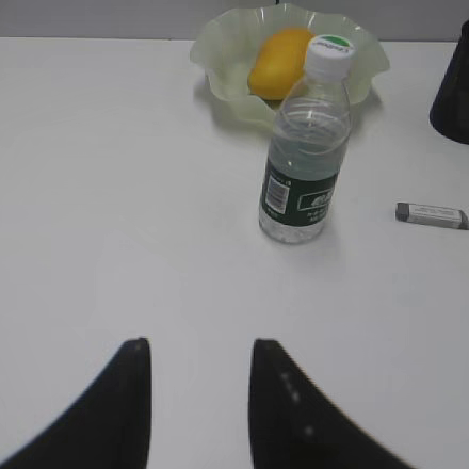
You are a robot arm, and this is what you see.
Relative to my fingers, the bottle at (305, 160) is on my right.
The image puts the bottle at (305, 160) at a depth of 39.0 cm.
